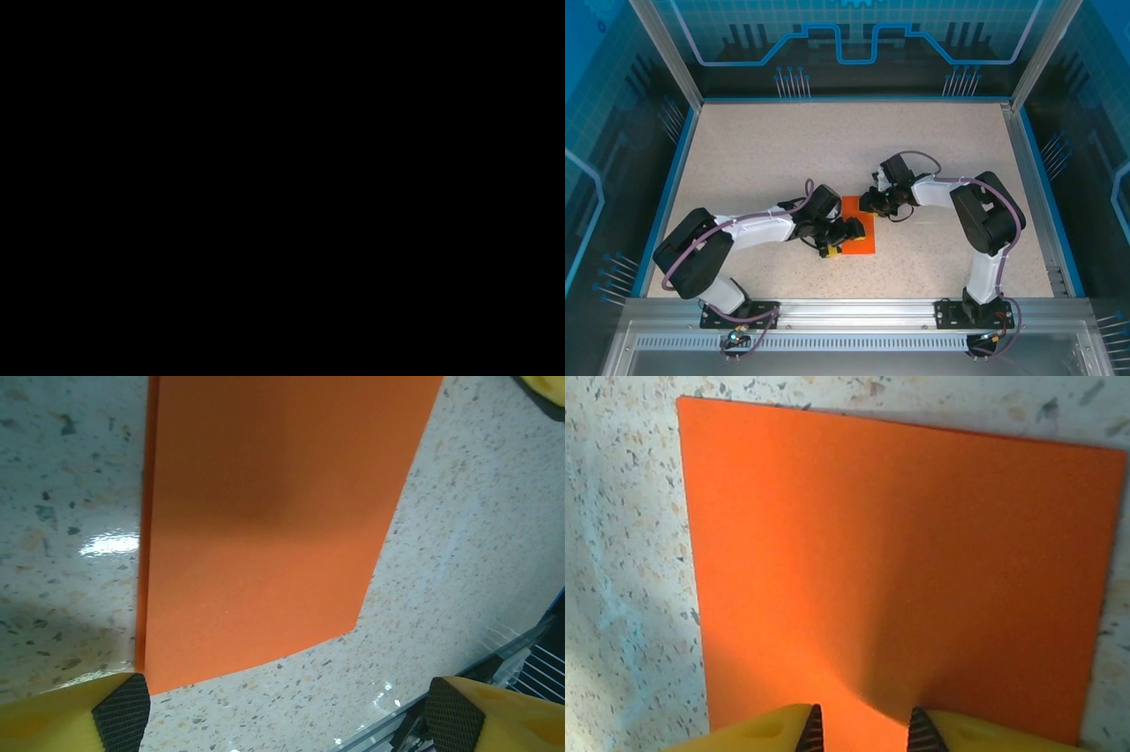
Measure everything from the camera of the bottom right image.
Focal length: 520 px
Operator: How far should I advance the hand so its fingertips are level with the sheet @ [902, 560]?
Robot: About 0.3 in
